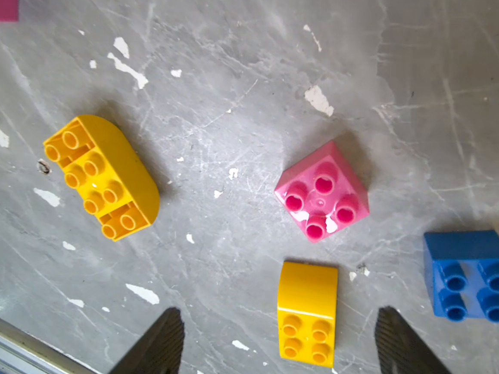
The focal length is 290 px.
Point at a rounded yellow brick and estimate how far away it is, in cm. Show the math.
Pixel: (308, 314)
Edge pixels: (304, 363), (309, 264)
Size in the image = sqrt((309 - 304)^2 + (363 - 264)^2) = 99 px
True size ≈ 5.5 cm
Depth = focal length * true size / size in the image = 290 * 5.5 / 99 = 16.1 cm
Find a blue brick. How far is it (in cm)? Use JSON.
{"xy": [469, 276], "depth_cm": 12.9}
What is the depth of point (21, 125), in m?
0.18
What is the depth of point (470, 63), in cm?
12.0
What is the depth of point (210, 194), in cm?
16.9
